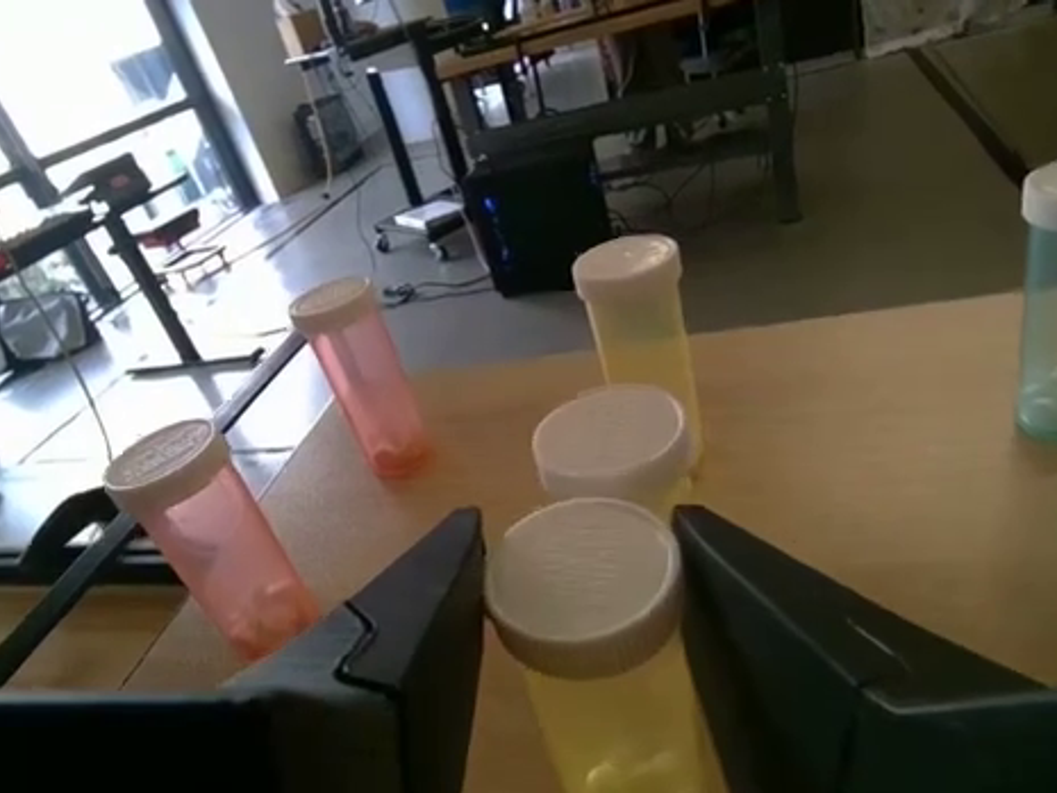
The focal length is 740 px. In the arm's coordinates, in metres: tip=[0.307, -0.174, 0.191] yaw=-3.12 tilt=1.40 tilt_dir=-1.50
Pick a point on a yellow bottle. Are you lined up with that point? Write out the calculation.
Yellow bottle: pixel (578, 680)
Where the gripper would land if it went straight down: (590, 535)
Gap right in the image ≈ -0.004 m
Gap up in the image ≈ -0.022 m
Image right, in the arm's axes = (cos(yaw), sin(yaw)) = (cos(-3.12), sin(-3.12)) = (-1.000, -0.022)
Image up, in the arm's axes = (-sin(yaw), cos(yaw)) = (0.022, -1.000)
Move = gap right * image right + gap up * image up = -0.004 * (-1.000, -0.022) + (-0.022) * (0.022, -1.000) = (0.004, 0.022) m
Target = tip + move = (0.307, -0.174) + (0.004, 0.022) = (0.311, -0.152) m
Distance to move = sqrt(0.004^2 + 0.022^2) = 0.022 m
Lined up (within 0.02 m)? 0.022 >= 0.02, so no
